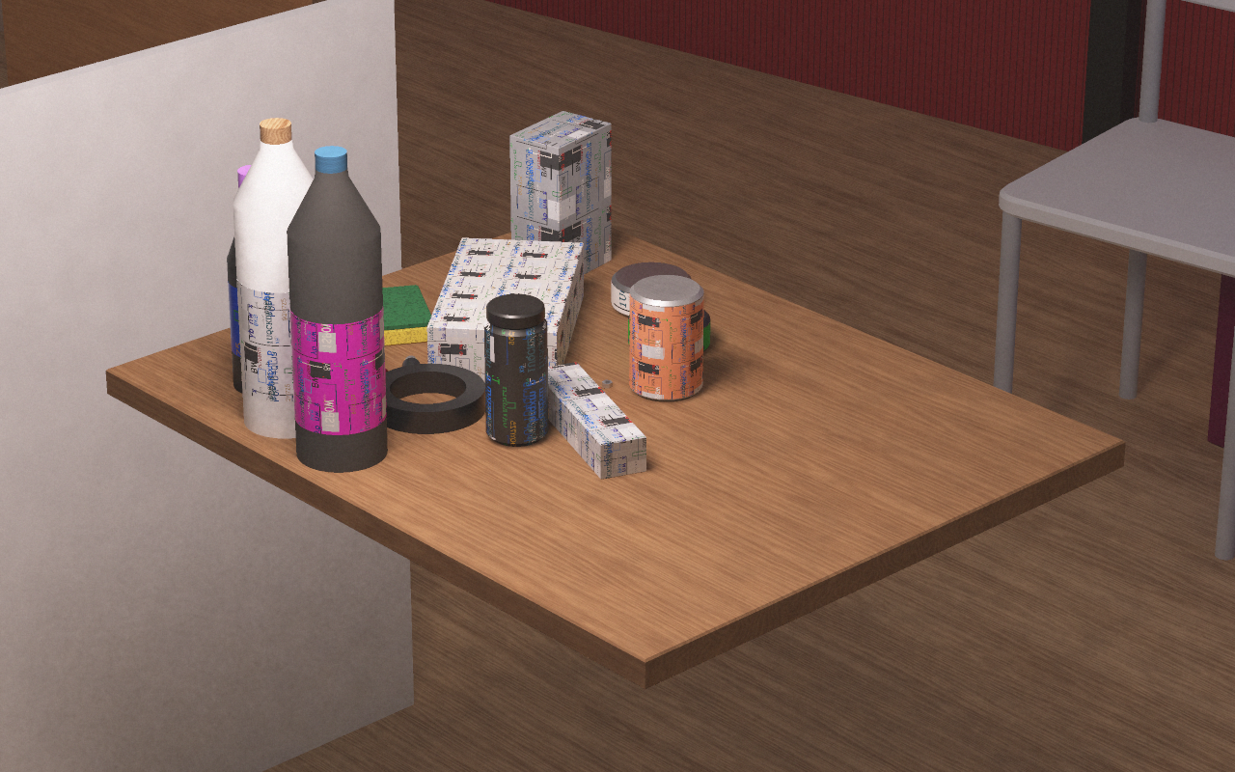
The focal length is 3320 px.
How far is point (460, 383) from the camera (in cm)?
331.5
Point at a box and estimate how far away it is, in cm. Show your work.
Position in the image: (593, 423)
Endpoints: (570, 443), (614, 402)
Apparent size = √((614 − 570)² + (443 − 402)²) = 60 px
Actual size ≈ 5.8 cm
Distance = focal length × actual size / apparent size = 3320 × 5.8 / 60 = 320.9 cm
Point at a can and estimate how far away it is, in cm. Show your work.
Position in the image: (666, 338)
Endpoints: (666, 275), (666, 401)
Apparent size = 401 − 275 = 126 px
Actual size ≈ 12.6 cm
Distance = focal length × actual size / apparent size = 3320 × 12.6 / 126 = 332.0 cm
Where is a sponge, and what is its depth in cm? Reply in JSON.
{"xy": [404, 316], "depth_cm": 345.1}
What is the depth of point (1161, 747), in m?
4.249
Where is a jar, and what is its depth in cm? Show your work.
Position in the image: (516, 370)
Endpoints: (516, 293), (516, 446)
Apparent size = 446 − 293 = 153 px
Actual size ≈ 14.8 cm
Distance = focal length × actual size / apparent size = 3320 × 14.8 / 153 = 321.2 cm
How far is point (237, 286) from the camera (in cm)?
320.7
